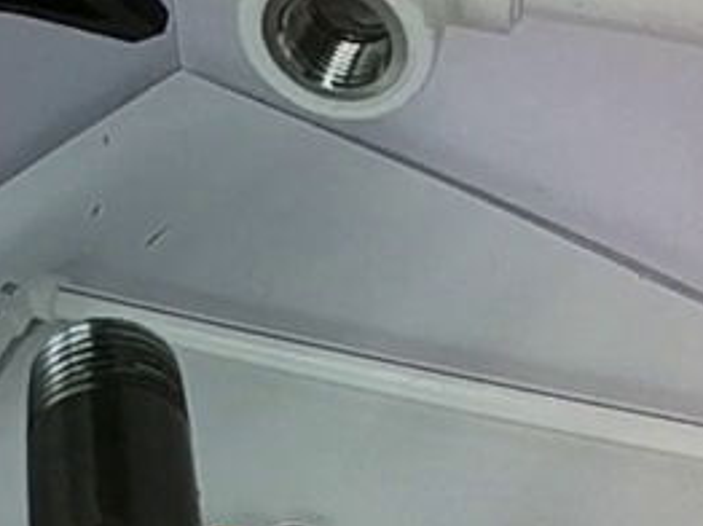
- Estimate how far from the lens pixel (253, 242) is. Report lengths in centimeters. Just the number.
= 69.5
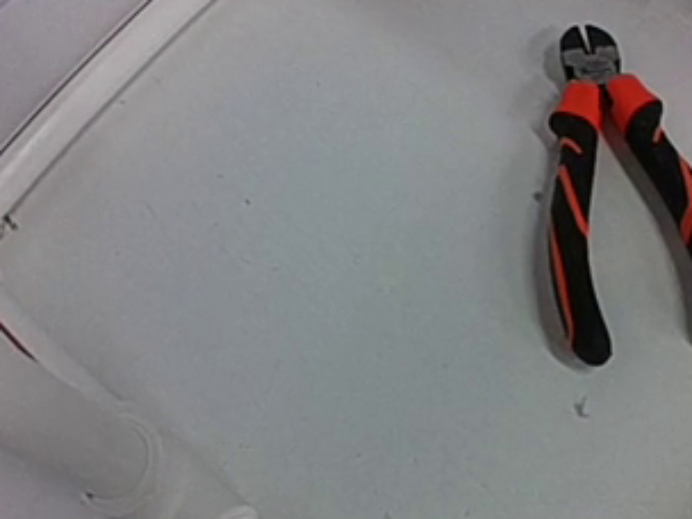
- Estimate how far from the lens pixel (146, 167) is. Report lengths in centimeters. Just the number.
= 36.7
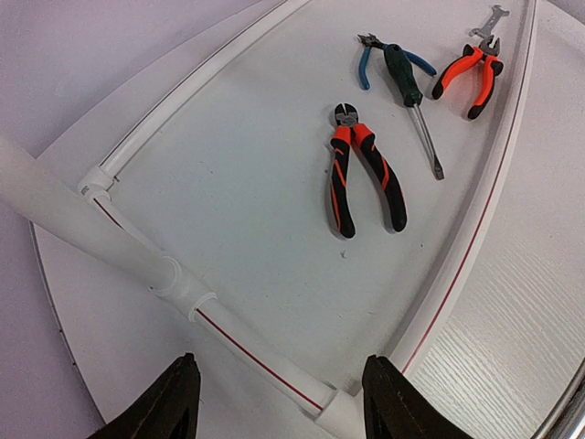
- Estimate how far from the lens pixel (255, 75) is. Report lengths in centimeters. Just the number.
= 39.7
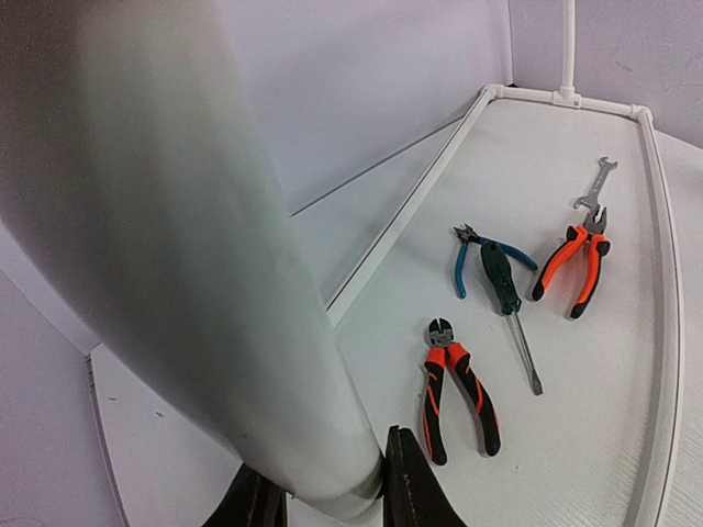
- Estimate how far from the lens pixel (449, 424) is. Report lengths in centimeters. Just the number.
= 31.7
